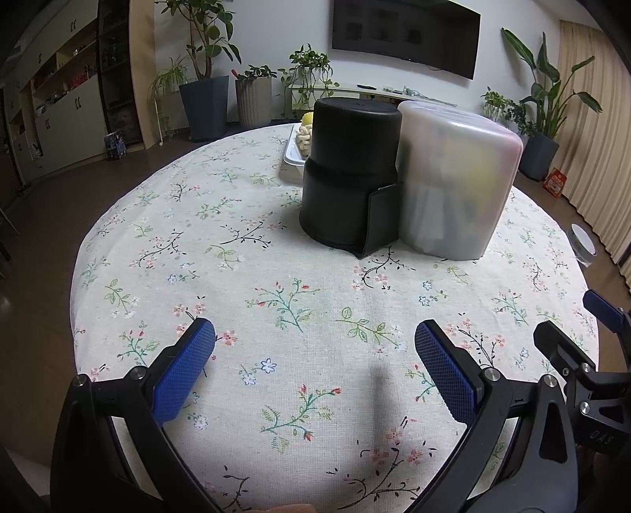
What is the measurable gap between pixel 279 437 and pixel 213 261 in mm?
143

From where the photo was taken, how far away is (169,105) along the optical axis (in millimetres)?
1634

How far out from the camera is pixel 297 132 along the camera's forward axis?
12.64 inches

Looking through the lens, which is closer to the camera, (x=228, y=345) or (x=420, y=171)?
(x=228, y=345)

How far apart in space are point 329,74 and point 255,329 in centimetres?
194.9

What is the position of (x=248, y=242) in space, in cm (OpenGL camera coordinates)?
(-5.7, 0.9, -20.9)

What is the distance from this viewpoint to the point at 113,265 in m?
0.179

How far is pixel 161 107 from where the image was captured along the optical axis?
1606mm

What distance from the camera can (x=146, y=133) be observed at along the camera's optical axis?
5.501ft

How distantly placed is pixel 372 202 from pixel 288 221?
0.091 metres

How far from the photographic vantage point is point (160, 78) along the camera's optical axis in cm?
135.8

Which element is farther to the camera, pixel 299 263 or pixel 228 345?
pixel 299 263

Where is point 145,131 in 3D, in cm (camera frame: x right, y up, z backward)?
(-155.3, 112.5, -165.3)

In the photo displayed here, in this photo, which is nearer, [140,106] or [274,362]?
[274,362]

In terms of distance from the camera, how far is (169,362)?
0.070m

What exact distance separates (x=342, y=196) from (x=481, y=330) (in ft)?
0.498

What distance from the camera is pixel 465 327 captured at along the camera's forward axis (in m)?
0.154
